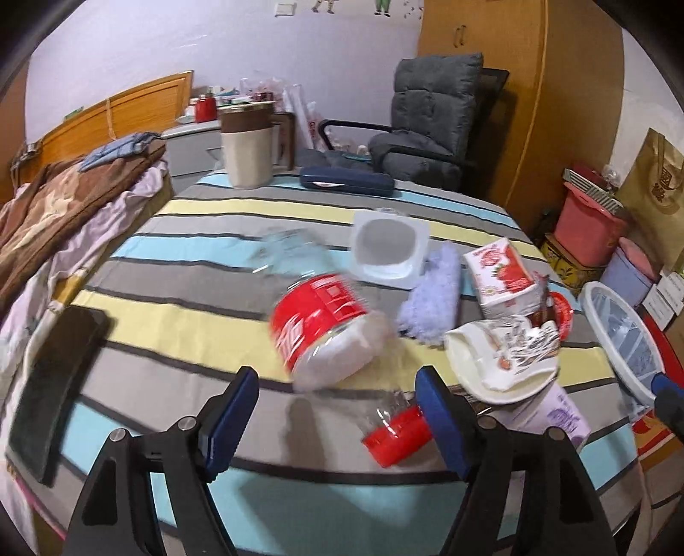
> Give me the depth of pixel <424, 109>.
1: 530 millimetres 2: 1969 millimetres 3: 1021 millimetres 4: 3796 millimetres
1
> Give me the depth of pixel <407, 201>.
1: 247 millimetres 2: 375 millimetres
2
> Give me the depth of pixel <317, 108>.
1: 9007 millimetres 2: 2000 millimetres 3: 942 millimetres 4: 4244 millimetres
3
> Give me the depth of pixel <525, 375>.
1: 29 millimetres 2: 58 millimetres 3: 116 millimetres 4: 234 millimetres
3
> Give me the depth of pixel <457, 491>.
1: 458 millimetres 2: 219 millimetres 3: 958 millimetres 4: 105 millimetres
4
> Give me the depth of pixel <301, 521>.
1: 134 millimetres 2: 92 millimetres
2
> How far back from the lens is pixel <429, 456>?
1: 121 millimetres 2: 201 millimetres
1
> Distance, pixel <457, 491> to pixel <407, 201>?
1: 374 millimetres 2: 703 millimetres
1
